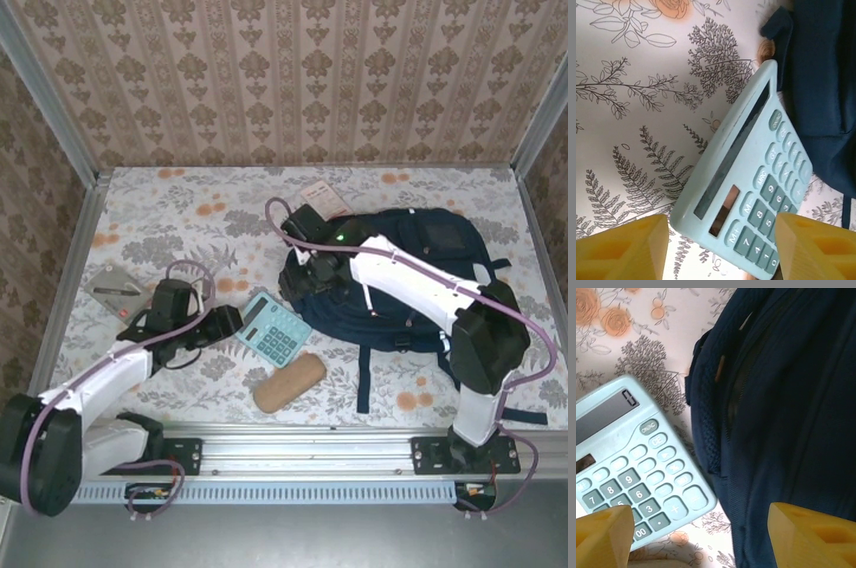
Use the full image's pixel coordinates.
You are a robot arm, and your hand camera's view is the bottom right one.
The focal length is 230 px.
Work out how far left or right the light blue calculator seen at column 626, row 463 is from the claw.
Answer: Left by 6 centimeters.
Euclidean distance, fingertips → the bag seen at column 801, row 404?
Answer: Roughly 9 centimeters.
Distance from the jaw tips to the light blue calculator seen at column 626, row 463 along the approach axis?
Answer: Roughly 10 centimeters.
